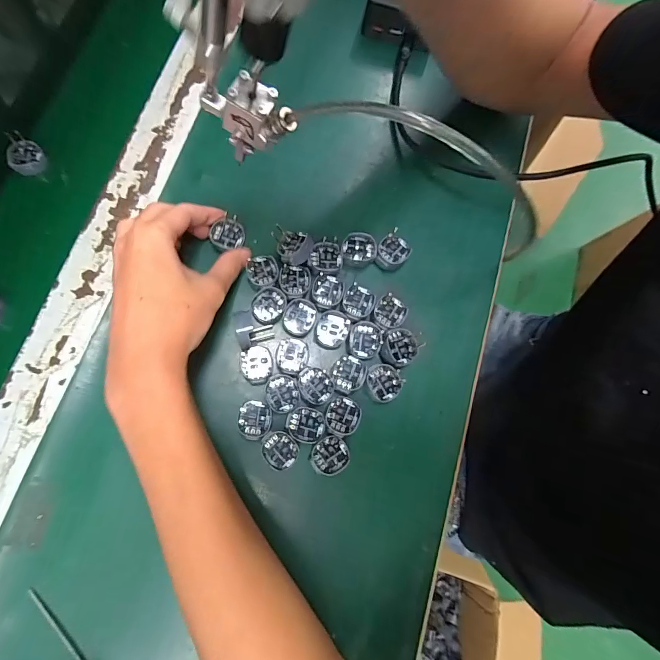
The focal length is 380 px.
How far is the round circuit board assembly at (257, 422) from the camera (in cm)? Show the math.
Endpoints: (254, 400), (254, 440)
Real size: about 3.0 cm
Size in pixels = 440 - 400 = 40 px
Distance from the camera = focal length * real size / size in pixels = 380 * 3.0 / 40 = 28.5 cm
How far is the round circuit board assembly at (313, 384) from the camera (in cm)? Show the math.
Endpoints: (316, 367), (316, 407)
Real size: about 3.0 cm
Size in pixels = 407 - 367 = 40 px
Distance from the camera = focal length * real size / size in pixels = 380 * 3.0 / 40 = 28.5 cm
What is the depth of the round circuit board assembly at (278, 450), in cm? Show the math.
Endpoints: (280, 431), (280, 470)
Real size: about 2.9 cm
Size in pixels = 470 - 431 = 39 px
Distance from the camera = focal length * real size / size in pixels = 380 * 2.9 / 39 = 28.3 cm
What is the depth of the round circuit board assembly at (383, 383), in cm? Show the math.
Endpoints: (366, 380), (405, 380)
Real size: about 3.0 cm
Size in pixels = 405 - 366 = 39 px
Distance from the camera = focal length * real size / size in pixels = 380 * 3.0 / 39 = 29.2 cm
